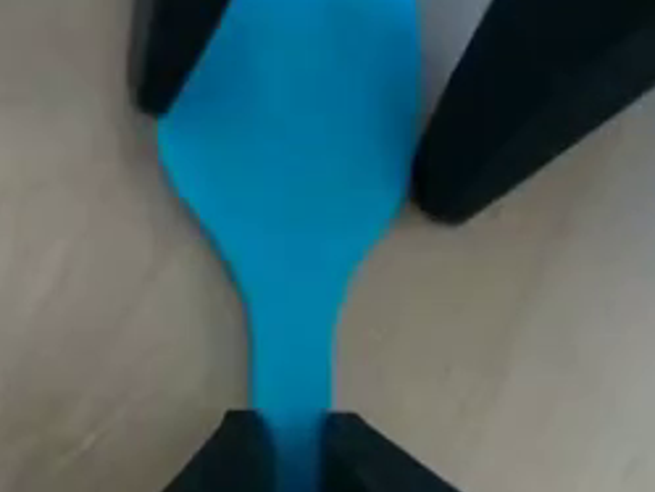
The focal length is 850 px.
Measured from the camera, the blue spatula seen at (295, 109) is 11.8 cm away.
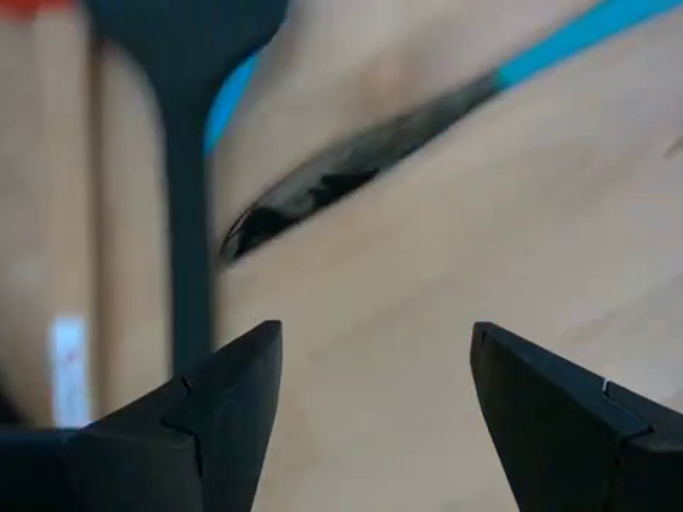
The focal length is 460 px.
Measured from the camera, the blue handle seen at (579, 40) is 18.5 cm away.
